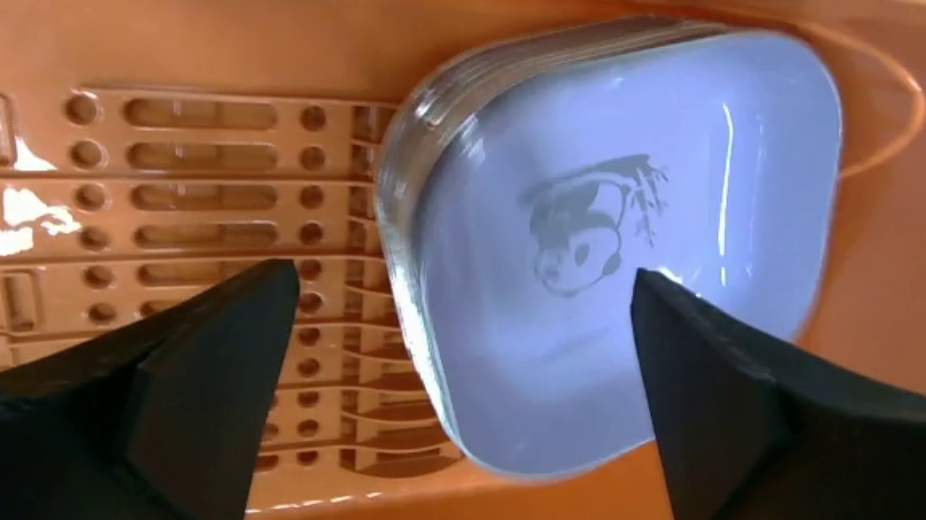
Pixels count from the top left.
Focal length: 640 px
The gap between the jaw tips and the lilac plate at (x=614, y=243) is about 8.8 centimetres.
